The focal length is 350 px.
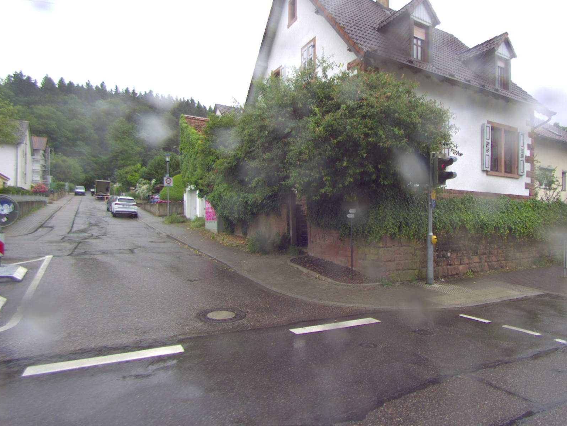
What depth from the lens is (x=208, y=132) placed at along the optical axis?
54.0ft

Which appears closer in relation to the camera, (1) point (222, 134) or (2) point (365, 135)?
(2) point (365, 135)

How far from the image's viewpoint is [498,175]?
46.6 ft

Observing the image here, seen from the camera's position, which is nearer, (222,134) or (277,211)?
(277,211)

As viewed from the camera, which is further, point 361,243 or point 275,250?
point 275,250

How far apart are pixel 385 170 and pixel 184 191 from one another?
19.2 meters

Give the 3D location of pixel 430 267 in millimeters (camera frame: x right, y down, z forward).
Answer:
(3603, 1272, 8381)

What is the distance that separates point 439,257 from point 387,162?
9.60 ft

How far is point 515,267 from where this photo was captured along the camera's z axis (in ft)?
33.5

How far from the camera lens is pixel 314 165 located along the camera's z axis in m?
7.37

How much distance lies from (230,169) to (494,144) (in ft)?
38.2

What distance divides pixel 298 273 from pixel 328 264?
3.44ft

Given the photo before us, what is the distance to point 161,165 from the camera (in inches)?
1909

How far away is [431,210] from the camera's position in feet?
30.1

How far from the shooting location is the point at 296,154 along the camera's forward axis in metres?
7.87

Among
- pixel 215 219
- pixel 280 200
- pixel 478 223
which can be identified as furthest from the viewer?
pixel 215 219

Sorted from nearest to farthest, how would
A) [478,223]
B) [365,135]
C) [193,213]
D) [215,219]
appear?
[365,135] < [478,223] < [215,219] < [193,213]

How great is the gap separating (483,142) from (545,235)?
4.06 m

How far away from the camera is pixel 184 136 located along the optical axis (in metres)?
23.7

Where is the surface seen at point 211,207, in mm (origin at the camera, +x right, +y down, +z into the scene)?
(-3554, -281, 17325)

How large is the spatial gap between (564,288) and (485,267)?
222cm

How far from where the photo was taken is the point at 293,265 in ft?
30.7

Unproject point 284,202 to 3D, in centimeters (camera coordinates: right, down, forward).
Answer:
(4, -33, 1167)
